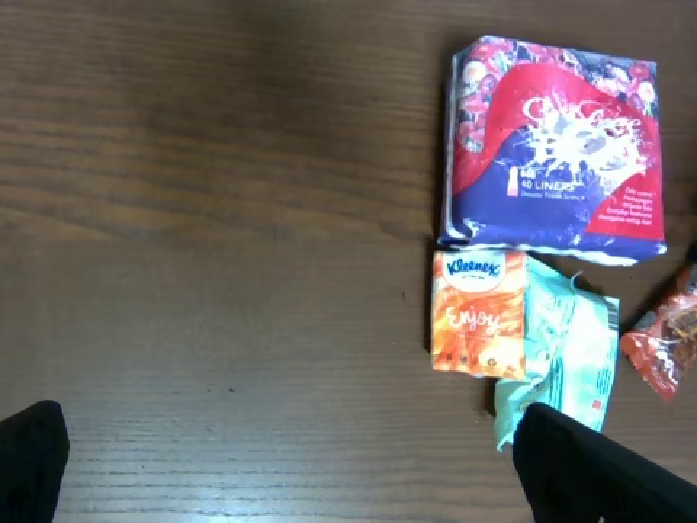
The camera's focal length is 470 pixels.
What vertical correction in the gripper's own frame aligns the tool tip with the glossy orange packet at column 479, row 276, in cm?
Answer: 5.9 centimetres down
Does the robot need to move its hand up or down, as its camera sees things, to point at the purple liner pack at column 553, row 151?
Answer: Up
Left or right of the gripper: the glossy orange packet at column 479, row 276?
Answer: Right
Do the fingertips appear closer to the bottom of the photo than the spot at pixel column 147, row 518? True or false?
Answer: False
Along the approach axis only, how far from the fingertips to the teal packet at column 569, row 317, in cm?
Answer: About 17.2 centimetres
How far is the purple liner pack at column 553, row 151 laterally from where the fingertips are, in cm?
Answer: 15.0 centimetres right
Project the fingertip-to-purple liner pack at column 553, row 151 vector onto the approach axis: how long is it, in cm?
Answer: About 19.5 centimetres
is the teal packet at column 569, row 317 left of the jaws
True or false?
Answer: False
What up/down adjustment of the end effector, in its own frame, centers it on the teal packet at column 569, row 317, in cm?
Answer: 8.3 centimetres down
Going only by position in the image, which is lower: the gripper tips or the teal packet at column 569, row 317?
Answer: The gripper tips
